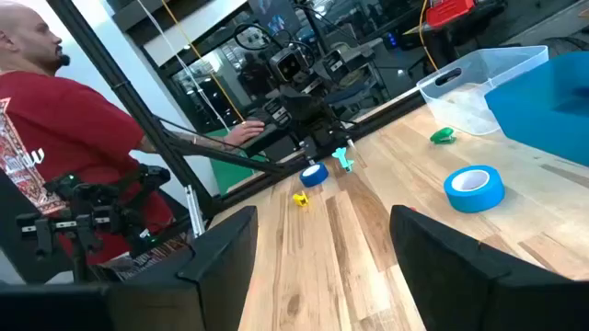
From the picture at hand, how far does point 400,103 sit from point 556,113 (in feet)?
1.568

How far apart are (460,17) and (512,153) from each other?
7.357 ft

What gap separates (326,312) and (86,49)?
2.426 feet

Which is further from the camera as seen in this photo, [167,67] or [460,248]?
[167,67]

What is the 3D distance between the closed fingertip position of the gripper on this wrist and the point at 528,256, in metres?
0.243

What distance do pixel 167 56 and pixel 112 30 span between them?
20.60 inches

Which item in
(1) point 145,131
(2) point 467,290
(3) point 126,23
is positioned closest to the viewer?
(2) point 467,290

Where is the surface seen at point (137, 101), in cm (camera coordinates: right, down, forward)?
(-39.3, -15.7, 71.5)

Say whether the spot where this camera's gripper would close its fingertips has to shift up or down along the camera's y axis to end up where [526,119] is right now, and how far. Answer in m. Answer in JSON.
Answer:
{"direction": "up", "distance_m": 0.076}

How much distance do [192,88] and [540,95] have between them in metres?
3.394

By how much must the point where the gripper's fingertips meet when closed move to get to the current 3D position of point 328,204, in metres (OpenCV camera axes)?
(0.039, 0.049, 0.424)

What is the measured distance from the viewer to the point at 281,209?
2.028 feet

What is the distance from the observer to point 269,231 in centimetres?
56.2

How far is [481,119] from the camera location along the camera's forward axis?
0.456 m

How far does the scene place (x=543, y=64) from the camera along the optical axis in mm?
414

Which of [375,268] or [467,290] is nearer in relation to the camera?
[467,290]

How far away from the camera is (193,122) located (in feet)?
11.328

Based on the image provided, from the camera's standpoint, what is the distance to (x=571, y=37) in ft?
8.971

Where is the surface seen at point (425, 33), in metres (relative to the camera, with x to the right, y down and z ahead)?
(0.998, -1.063, 2.366)

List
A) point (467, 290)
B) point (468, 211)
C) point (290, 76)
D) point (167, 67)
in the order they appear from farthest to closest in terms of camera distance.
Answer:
point (167, 67) → point (290, 76) → point (468, 211) → point (467, 290)

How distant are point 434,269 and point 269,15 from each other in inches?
56.74

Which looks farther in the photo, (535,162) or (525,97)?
(525,97)

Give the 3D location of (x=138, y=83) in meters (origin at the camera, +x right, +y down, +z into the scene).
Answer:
(-1.581, -0.815, 2.892)

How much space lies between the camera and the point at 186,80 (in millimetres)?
3302

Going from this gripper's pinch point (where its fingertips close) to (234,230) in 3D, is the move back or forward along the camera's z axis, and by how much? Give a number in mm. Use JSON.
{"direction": "back", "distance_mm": 26}

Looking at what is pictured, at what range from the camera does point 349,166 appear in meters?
0.609

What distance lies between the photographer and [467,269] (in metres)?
0.065
